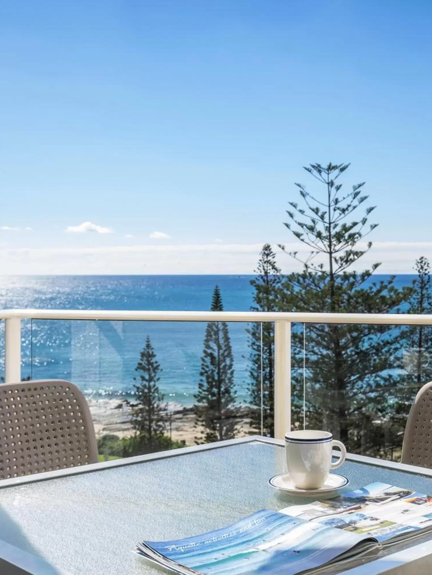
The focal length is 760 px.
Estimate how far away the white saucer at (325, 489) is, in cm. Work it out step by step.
Edge pixels: (268, 483), (348, 482)
Real size ≈ 15.2 cm
Apparent size = sqrt((348 - 268)^2 + (483 - 482)^2) = 80 px
Distance = focal length * real size / apparent size = 760 * 15.2 / 80 = 144.4 cm
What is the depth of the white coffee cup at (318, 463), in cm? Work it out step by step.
Edge pixels: (285, 457), (345, 457)
Real size ≈ 11.1 cm
Apparent size = 345 - 285 = 60 px
Distance = focal length * real size / apparent size = 760 * 11.1 / 60 = 140.6 cm
